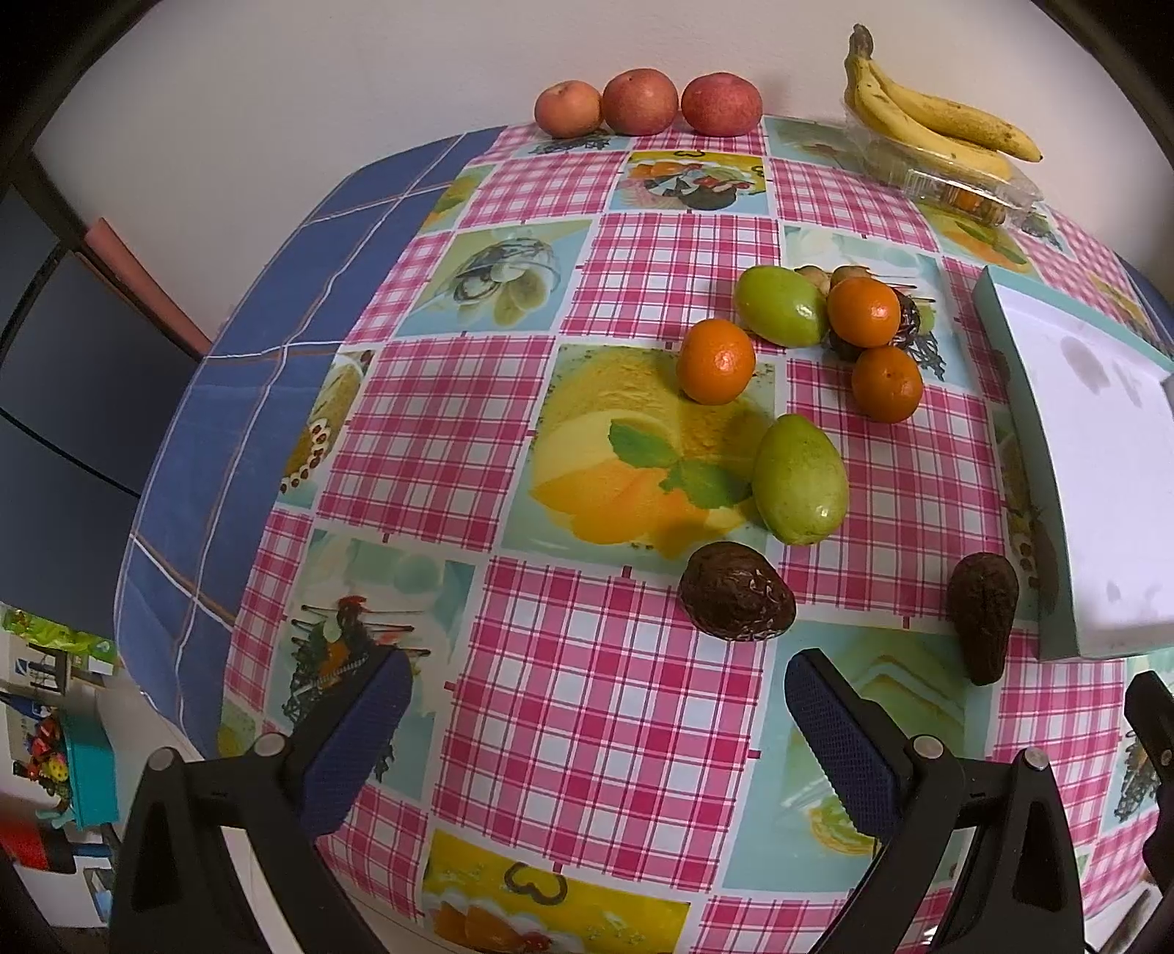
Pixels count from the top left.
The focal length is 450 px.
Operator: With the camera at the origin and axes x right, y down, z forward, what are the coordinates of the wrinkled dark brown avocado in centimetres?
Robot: (4.8, 2.5, 14.7)
